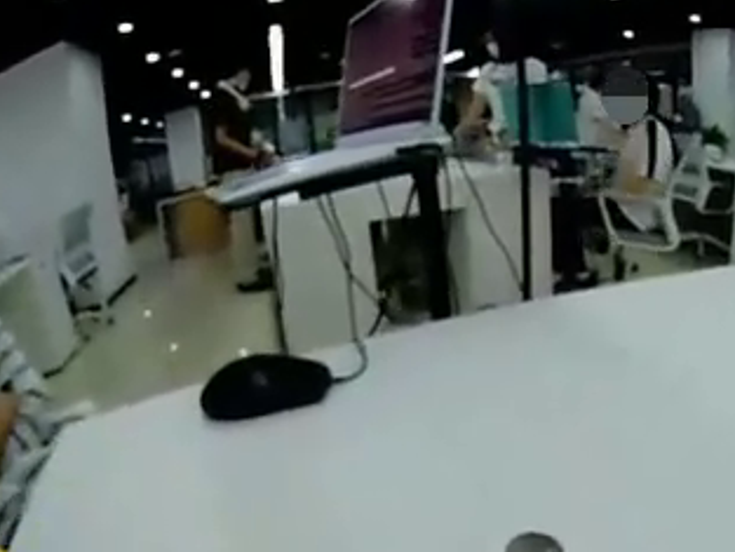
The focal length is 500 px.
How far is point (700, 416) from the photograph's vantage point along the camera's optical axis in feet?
0.90

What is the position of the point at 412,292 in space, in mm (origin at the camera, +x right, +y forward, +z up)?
(234, 2612, -86)

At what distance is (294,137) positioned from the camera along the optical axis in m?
5.19

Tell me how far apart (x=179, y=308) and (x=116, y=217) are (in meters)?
1.58

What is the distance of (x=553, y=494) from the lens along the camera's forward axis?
23.6cm

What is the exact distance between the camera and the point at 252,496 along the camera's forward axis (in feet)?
0.92

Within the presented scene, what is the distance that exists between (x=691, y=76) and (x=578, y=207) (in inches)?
173.37

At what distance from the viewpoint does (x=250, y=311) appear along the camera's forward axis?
3.17 meters

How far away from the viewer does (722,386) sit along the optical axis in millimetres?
304

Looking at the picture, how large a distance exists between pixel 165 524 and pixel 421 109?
19.21 inches

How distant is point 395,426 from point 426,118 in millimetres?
363

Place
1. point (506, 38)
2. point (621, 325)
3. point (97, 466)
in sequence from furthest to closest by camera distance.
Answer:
point (506, 38), point (621, 325), point (97, 466)

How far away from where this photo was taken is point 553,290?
2.18 meters

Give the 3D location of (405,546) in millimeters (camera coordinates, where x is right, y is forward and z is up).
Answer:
(15, 221, -133)

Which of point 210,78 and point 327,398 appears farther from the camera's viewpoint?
point 210,78

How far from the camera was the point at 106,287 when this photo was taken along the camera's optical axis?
3.91 m

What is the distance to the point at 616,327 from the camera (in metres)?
0.43

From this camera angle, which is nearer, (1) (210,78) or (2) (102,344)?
(2) (102,344)

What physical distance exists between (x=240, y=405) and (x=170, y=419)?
0.08 m

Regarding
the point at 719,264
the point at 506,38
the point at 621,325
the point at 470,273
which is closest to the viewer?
the point at 621,325

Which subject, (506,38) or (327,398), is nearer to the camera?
(327,398)

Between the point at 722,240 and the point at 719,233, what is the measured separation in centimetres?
5.4

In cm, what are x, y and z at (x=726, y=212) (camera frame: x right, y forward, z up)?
(245.4, 285.0, 59.8)
